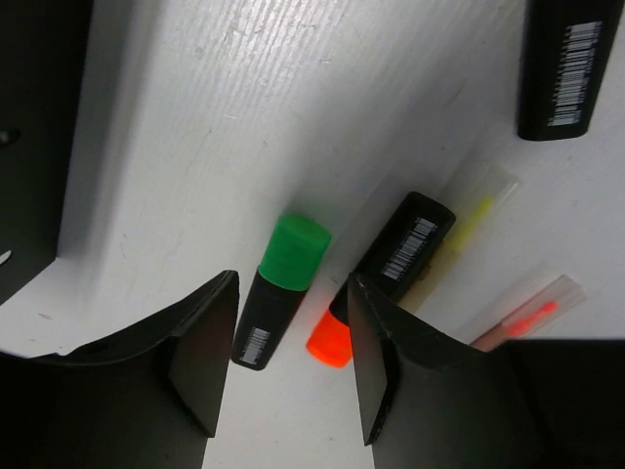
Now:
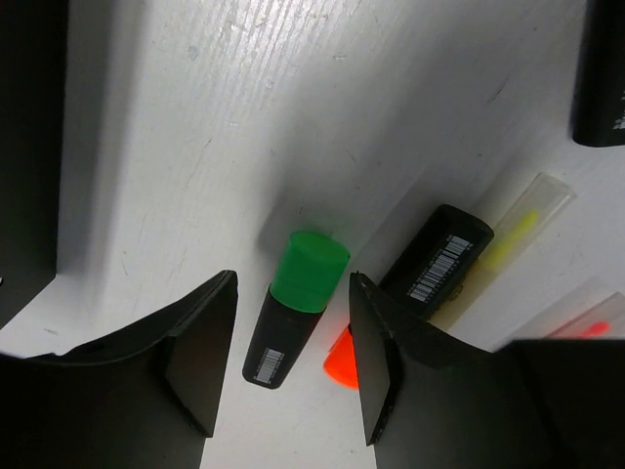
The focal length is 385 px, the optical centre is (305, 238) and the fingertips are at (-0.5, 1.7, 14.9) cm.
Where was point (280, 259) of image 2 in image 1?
[269, 240]
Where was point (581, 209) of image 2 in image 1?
[528, 197]
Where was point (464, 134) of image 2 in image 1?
[429, 130]
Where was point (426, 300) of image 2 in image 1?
[398, 278]
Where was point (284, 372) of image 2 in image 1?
[269, 352]
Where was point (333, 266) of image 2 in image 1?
[316, 247]
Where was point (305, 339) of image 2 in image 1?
[290, 318]
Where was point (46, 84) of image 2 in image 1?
[67, 76]
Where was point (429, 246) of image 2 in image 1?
[400, 228]
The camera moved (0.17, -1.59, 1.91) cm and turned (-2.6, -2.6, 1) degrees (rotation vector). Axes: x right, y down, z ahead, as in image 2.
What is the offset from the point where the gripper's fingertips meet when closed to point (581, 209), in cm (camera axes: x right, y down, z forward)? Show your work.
Match in image 1: (528, 197)
Lens distortion: small
With the camera's turn undone = (528, 197) rotated by (2.6, 2.6, -1) degrees = (553, 174)
Disparity in y = 174 − 209 = -35 px
Pixels from centre = 174 − 238 = -64 px
Depth = (focal length × move down − pixels from centre × move ahead) ÷ disparity = (385 × (-1.59) − (-64) × 1.91) ÷ (-35) = (-612.15 − (-122.24)) ÷ (-35) = -489.91 ÷ (-35) = 14.0 cm
Right of the camera ≈ 10.2 cm
Down from the camera ≈ -1.1 cm
From the fingertips = (right, down, depth) − fingertips = (10.2, -1.1, 14.0) − (-0.5, 1.7, 14.9) = (10.7, -2.8, -0.9) cm
Between the fingers? no
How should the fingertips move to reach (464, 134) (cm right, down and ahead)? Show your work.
Match in image 1: (429, 130)
Lens distortion: small
With the camera's turn undone = (429, 130) rotated by (2.6, 2.6, -1) degrees = (448, 107)
Disparity in y = 107 − 134 = -27 px
Pixels from centre = 107 − 238 = -131 px
Depth = (focal length × move down − pixels from centre × move ahead) ÷ disparity = (385 × (-1.59) − (-131) × 1.91) ÷ (-27) = (-612.15 − (-250.21)) ÷ (-27) = -361.94 ÷ (-27) = 13.4 cm
Right of the camera = (x − centre x) × depth ÷ focal length = (464 − 305) × 13.4 ÷ 385 = 5.5 cm
Down from the camera = (y − centre y) × depth ÷ focal length = (134 − 238) × 13.4 ÷ 385 = -3.6 cm
From the fingertips = (right, down, depth) − fingertips = (5.5, -3.6, 13.4) − (-0.5, 1.7, 14.9) = (6.0, -5.3, -1.5) cm
Between the fingers? no
